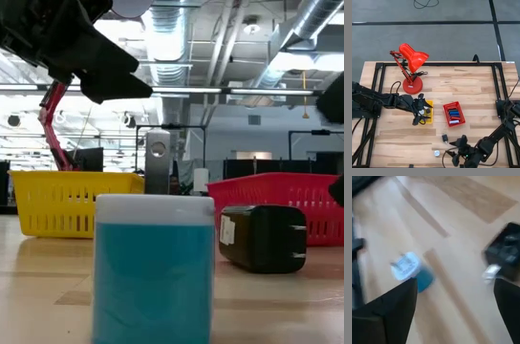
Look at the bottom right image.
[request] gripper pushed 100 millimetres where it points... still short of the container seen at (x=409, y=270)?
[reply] No.
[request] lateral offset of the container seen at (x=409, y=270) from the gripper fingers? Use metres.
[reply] Left by 0.042 metres.
